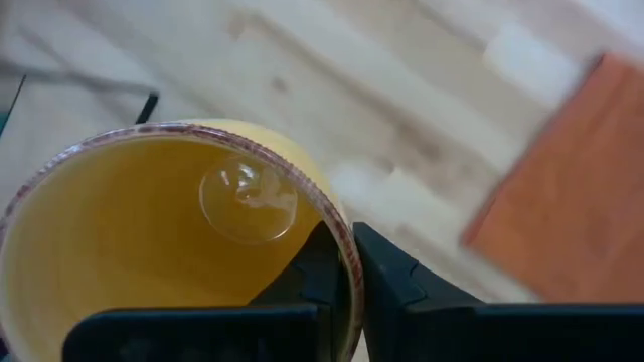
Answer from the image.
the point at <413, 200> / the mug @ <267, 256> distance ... 9.3 inches
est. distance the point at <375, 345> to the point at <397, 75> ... 12.2 inches
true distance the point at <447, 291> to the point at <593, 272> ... 14.6 inches
